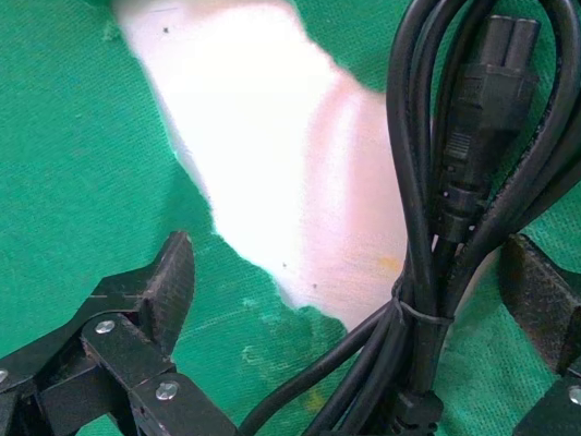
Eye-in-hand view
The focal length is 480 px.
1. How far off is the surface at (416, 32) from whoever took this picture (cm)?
11.4 cm
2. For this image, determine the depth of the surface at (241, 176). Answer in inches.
6.2 in
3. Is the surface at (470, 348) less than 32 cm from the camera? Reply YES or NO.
YES
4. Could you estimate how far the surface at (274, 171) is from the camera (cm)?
15.4 cm
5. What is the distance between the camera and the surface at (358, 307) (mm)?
152 mm
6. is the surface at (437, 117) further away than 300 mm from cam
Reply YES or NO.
NO
